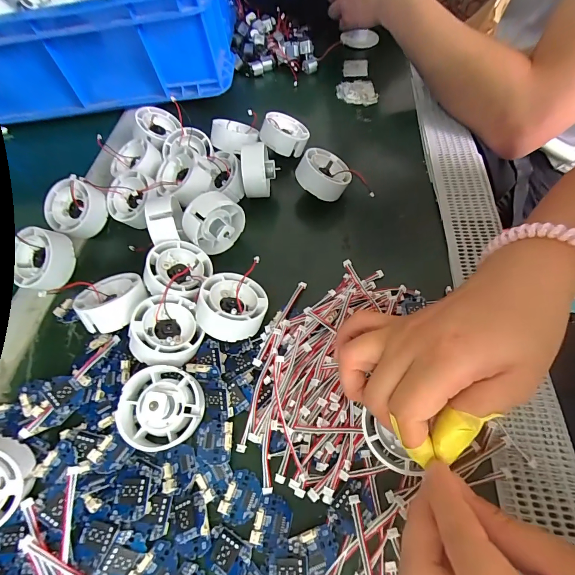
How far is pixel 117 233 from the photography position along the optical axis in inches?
14.13

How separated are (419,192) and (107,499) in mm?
597

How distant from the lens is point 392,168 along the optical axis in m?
0.55

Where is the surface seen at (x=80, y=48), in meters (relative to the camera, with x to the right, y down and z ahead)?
(-0.245, -0.283, 0.399)

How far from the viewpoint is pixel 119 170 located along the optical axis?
14.43 inches

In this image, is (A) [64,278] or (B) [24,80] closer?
(A) [64,278]

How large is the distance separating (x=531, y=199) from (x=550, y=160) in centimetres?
6.5

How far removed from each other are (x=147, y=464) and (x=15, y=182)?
54.6cm

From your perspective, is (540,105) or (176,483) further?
(540,105)

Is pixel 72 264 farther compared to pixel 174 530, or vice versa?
pixel 72 264

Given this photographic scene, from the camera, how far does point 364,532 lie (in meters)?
0.20

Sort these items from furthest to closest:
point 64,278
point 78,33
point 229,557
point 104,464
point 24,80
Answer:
point 24,80
point 78,33
point 64,278
point 104,464
point 229,557

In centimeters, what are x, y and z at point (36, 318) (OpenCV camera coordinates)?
(-22.1, 2.7, 29.8)

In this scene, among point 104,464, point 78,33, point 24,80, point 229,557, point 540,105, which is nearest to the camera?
point 229,557

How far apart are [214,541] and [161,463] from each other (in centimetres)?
5.9

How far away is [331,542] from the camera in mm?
199

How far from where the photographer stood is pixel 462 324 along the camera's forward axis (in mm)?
164

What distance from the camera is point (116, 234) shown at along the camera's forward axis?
0.36m

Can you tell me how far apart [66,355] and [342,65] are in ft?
1.75

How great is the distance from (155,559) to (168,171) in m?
0.31

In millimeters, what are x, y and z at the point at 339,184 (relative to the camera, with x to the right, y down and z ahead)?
(51, -102, 336)

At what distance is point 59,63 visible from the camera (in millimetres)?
414

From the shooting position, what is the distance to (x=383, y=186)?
22.70 inches
